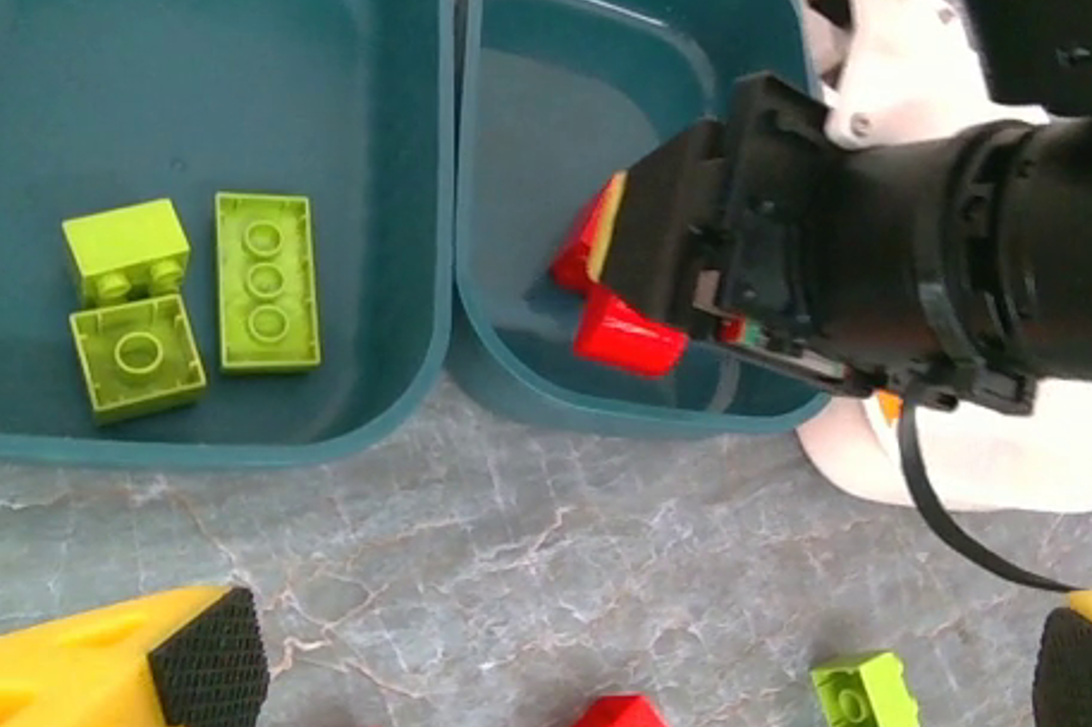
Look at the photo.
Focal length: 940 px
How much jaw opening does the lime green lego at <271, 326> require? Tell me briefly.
Maybe 0.031 m.
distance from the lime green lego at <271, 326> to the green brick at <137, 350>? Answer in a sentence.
I get 0.043 m.
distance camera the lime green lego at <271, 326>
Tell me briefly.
Close to 0.323 m.
